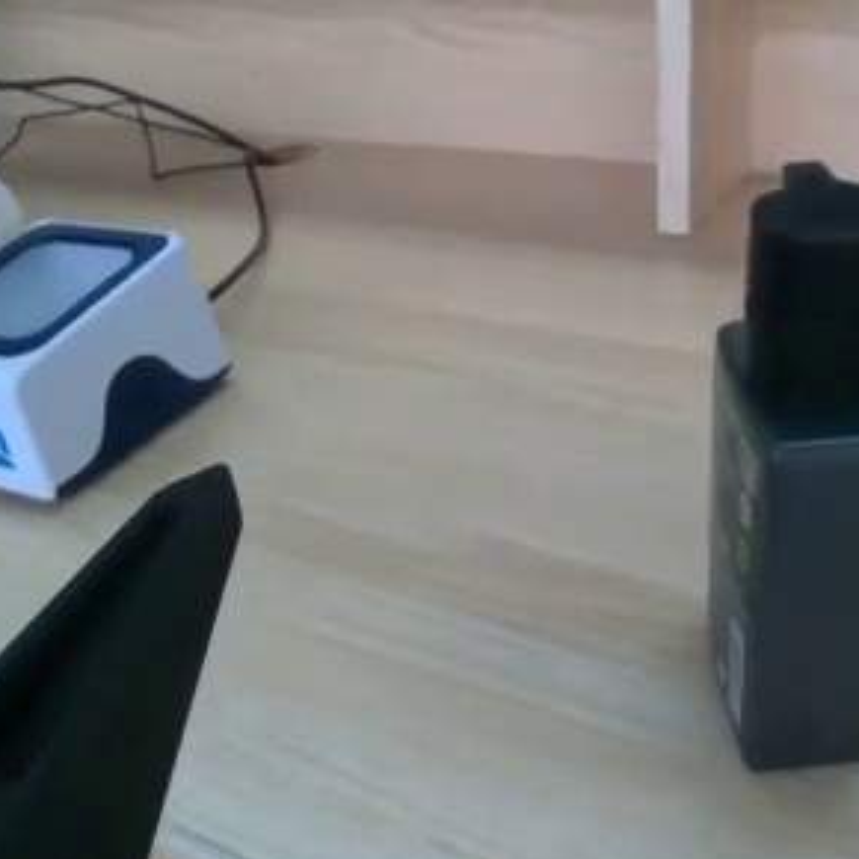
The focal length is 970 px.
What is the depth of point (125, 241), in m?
0.416
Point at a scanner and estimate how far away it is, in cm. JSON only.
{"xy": [48, 351], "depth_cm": 36.7}
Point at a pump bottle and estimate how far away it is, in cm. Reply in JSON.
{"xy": [816, 487], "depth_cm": 19.9}
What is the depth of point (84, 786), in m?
0.081
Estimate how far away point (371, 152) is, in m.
0.682
